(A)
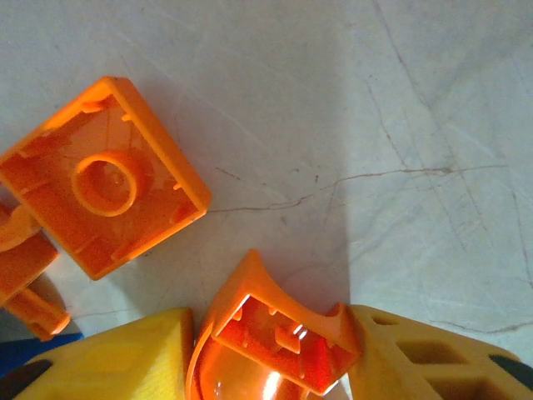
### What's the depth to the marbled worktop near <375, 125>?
~2.9 inches

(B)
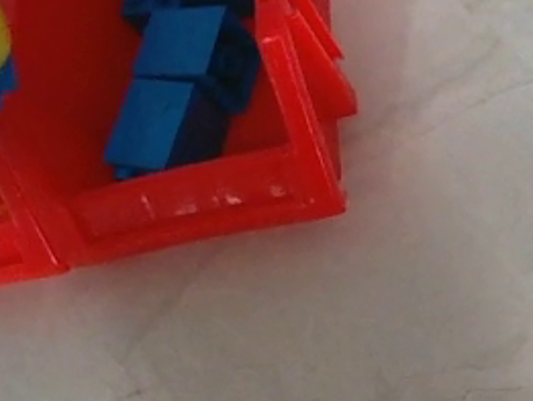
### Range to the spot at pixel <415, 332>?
~11.2 inches

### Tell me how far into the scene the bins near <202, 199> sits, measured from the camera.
~11.9 inches

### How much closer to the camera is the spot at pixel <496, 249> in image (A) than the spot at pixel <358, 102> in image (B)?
9.9 inches

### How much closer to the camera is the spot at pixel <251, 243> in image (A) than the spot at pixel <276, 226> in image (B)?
8.5 inches

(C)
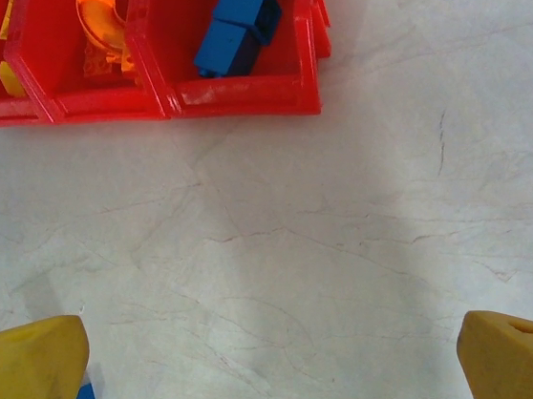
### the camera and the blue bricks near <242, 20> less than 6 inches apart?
No

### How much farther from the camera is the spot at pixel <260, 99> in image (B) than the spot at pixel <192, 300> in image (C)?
2.2 inches

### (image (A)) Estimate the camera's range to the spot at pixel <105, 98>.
~2.6 inches

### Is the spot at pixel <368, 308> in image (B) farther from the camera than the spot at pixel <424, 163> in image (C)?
Yes

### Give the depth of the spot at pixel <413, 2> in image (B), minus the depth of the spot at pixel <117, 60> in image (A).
10.8 inches

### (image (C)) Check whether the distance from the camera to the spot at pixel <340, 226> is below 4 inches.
No

